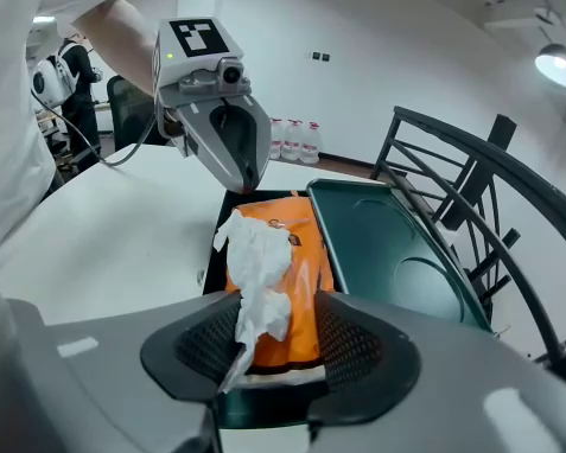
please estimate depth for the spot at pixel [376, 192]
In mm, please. 260 mm
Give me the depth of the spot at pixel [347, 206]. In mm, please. 229 mm
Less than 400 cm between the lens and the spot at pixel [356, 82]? yes
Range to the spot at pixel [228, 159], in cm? 14.7 cm
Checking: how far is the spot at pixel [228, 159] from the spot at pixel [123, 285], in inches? 8.0 in
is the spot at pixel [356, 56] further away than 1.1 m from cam yes
